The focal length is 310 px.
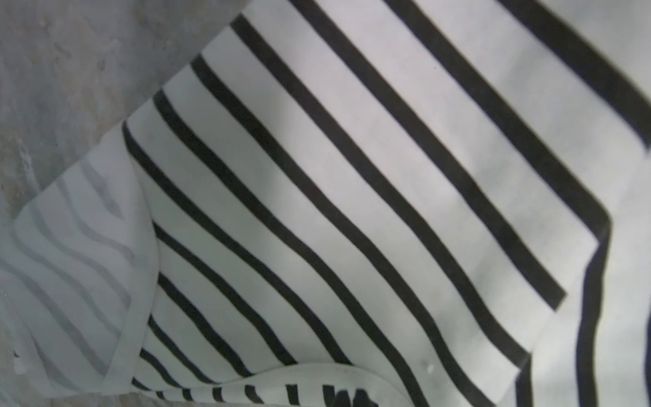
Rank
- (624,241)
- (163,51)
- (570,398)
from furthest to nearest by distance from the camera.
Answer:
(163,51) > (570,398) > (624,241)

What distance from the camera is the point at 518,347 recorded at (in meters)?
0.08

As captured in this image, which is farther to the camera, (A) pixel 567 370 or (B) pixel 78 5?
(B) pixel 78 5

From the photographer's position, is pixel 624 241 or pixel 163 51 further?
pixel 163 51

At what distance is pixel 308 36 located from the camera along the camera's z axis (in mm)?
92

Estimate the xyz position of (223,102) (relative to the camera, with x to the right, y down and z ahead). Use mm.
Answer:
(-34, -31, 109)

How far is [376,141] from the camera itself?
0.293 feet

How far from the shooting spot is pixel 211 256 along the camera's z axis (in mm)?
123

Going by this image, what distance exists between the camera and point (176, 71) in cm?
12.9

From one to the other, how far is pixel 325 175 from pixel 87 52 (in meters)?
0.12

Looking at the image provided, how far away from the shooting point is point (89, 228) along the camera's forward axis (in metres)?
0.14

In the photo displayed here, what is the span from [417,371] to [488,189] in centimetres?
6.1

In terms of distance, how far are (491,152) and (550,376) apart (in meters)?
0.08

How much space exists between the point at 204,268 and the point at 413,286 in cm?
8.2

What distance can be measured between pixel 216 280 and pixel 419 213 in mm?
83

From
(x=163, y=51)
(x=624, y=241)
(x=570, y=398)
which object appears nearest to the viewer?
(x=624, y=241)

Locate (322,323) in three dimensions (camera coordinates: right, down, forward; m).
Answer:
(-0.001, 0.042, 0.111)

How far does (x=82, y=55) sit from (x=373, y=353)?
0.17m

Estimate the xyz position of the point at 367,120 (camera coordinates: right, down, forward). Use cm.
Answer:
(1.2, -2.2, 8.9)

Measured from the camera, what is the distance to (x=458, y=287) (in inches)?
3.44

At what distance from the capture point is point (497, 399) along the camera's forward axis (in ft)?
0.27

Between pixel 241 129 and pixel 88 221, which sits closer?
pixel 241 129

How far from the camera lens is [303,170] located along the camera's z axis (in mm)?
101
